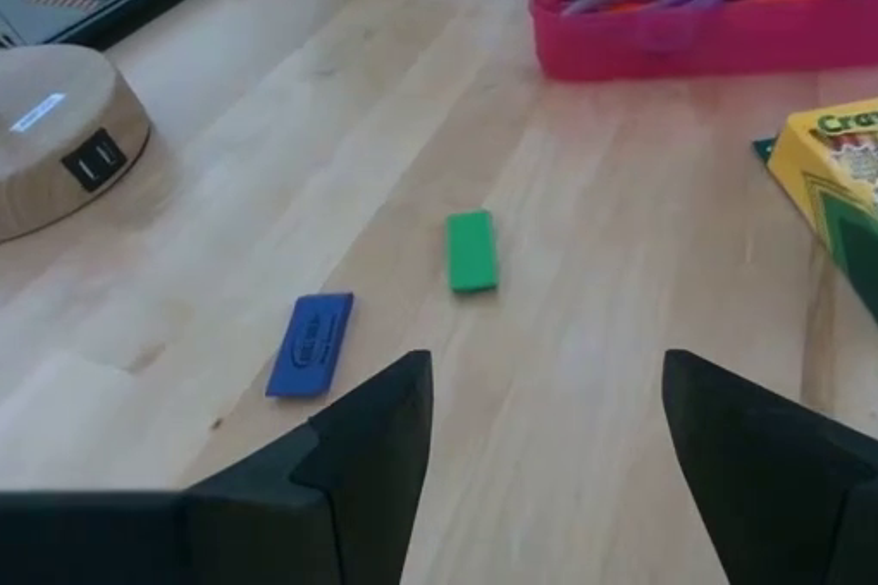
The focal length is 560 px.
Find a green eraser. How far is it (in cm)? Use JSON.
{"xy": [474, 252], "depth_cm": 23.2}
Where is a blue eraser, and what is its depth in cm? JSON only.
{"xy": [310, 344], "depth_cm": 20.9}
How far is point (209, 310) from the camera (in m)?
0.23
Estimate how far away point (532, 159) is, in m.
0.28
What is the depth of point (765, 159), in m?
0.25
